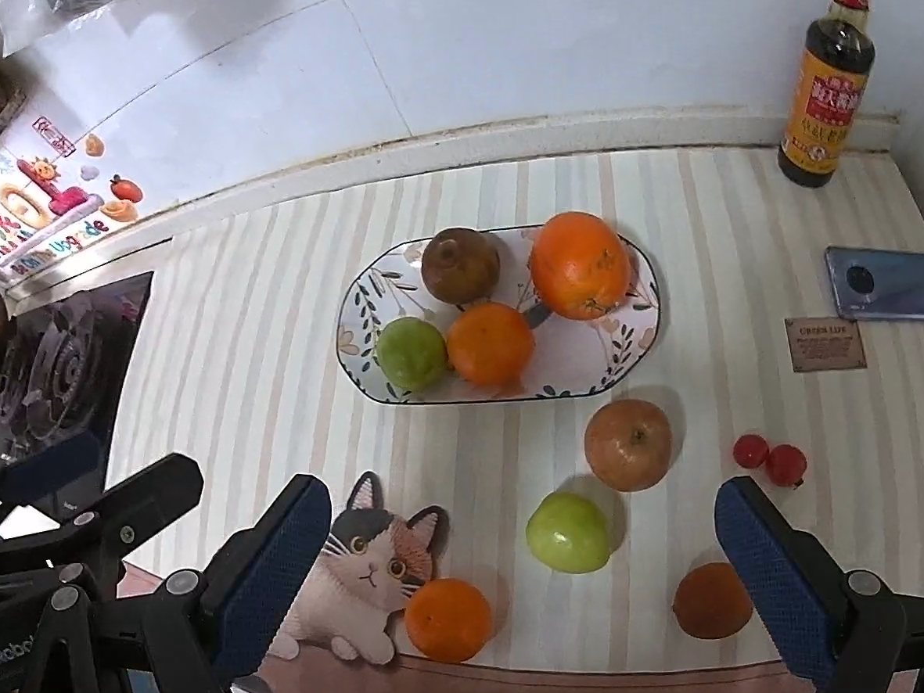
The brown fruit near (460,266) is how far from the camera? ~37.5 centimetres
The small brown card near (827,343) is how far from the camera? ~35.1 centimetres
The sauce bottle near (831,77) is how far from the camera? ~29.1 centimetres
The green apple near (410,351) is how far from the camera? ~35.9 centimetres
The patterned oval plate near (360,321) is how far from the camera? ~42.5 centimetres
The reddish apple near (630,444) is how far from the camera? ~29.7 centimetres
